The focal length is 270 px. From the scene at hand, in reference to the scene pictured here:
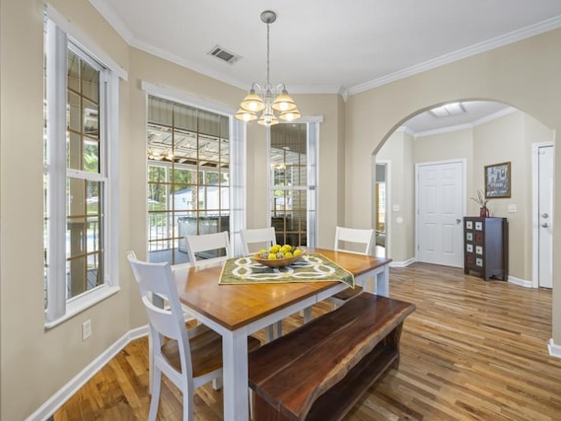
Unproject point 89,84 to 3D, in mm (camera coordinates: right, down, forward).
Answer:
(-1521, -1001, 2083)

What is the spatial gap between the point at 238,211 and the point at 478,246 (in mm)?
3997

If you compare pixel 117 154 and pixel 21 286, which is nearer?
pixel 21 286

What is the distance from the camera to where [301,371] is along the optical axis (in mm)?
1260

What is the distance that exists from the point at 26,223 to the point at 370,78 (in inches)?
141

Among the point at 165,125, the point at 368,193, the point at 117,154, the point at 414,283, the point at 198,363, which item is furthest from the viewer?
the point at 414,283

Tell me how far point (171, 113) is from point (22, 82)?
4.72 ft

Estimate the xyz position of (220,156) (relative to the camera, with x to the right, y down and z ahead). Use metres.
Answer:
(-0.74, -0.66, 3.24)

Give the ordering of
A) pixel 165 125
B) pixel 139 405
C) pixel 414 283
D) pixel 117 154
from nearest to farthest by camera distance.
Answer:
pixel 139 405 → pixel 117 154 → pixel 165 125 → pixel 414 283

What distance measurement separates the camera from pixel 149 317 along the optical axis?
52.3 inches

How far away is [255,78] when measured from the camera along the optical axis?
10.6 ft

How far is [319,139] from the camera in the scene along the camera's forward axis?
3.58 meters

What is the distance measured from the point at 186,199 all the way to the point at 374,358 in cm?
231

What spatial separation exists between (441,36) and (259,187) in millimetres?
2410

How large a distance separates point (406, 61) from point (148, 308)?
11.0ft

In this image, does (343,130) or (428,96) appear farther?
(343,130)

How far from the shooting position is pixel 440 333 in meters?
2.59

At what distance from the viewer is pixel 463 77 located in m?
2.79

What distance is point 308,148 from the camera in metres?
3.63

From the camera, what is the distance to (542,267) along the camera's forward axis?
395 centimetres

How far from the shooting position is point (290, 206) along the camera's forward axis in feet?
12.0

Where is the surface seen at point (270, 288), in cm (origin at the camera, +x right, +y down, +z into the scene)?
(-6, 44, 150)
